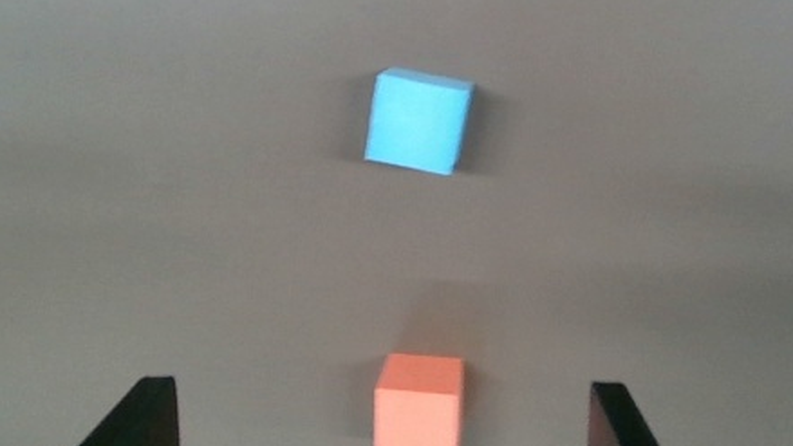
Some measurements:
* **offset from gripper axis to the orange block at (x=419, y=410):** right: 0.2 centimetres and down: 18.0 centimetres
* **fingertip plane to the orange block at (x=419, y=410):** 33.8 centimetres
